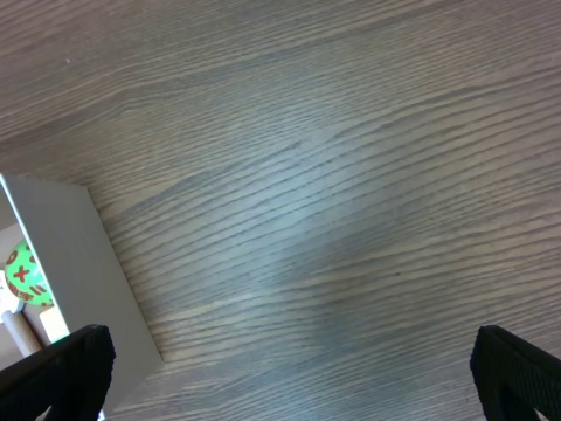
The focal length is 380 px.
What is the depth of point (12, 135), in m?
0.376
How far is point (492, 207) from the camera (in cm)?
33.9
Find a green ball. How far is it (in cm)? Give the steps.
Pixel: (26, 281)
Edge pixels: (12, 251), (37, 305)
Span in pixels = √((37 - 12)² + (305 - 251)²) = 60 px
Real span ≈ 4.8 cm
Depth = focal length · real span / span in pixels = 380 · 4.8 / 60 = 30.4 cm
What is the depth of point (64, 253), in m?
0.291
